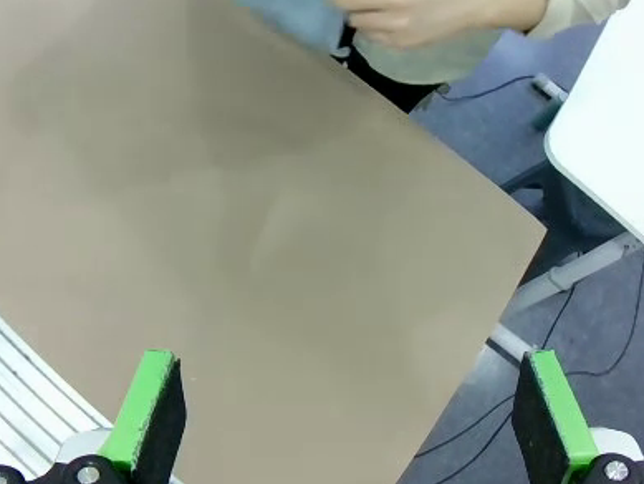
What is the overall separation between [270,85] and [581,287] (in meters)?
1.48

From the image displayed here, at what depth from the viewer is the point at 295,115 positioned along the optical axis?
844 millimetres

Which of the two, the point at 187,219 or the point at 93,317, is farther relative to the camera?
the point at 187,219

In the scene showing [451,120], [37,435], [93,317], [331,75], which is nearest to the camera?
[93,317]

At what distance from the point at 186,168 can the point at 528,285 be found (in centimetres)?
99.9

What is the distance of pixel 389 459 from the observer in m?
0.71

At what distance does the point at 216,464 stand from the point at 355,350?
0.733 ft

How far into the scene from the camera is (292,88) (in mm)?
857

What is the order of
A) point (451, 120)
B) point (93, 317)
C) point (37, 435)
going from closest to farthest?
1. point (93, 317)
2. point (37, 435)
3. point (451, 120)

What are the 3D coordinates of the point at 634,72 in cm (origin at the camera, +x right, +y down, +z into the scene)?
(63.9, -33.9, 107.3)

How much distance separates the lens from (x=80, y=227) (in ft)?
2.36

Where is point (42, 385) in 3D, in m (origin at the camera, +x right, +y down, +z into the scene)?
(-0.394, 0.206, 0.771)

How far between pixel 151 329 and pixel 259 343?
0.433 feet

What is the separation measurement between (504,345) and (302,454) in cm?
123.2

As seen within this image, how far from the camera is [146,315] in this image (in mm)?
703

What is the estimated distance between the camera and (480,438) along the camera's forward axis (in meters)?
1.67

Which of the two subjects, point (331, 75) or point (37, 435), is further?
point (331, 75)

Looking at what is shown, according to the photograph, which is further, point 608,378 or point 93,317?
point 608,378

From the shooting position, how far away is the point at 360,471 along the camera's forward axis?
27.48 inches

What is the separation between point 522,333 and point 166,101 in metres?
1.40

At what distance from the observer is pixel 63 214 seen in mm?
718

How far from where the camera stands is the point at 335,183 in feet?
2.70

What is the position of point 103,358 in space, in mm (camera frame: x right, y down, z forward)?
(-259, 141, 674)
